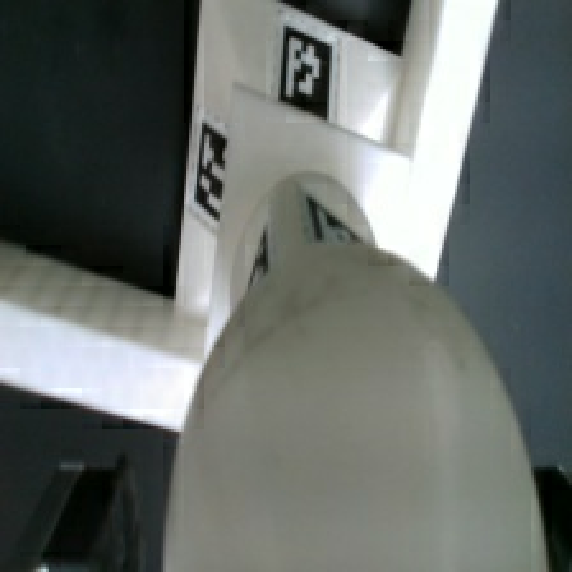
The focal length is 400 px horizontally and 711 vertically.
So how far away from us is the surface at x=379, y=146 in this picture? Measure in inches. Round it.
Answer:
5
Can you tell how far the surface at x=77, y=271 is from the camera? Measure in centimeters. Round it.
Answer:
18
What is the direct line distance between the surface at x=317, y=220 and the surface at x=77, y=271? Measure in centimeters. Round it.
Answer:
14
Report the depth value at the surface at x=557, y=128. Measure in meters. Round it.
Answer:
0.20
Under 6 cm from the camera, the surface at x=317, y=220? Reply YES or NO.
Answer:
NO.
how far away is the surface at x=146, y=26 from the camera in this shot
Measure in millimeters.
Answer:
167
